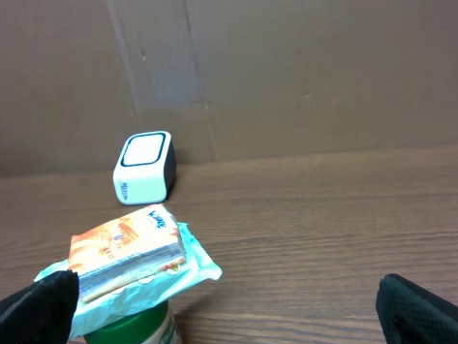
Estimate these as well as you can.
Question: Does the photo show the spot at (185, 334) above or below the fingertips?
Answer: below

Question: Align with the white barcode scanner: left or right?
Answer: left

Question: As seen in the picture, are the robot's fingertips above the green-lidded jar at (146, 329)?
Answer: yes

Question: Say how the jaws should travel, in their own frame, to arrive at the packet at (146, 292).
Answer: 56 mm left, 89 mm down, 86 mm forward

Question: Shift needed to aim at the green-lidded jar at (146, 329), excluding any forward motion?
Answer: 59 mm left, 121 mm down

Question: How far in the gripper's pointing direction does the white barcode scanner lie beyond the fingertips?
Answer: 389 mm

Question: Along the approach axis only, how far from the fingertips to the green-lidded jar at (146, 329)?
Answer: 83 mm

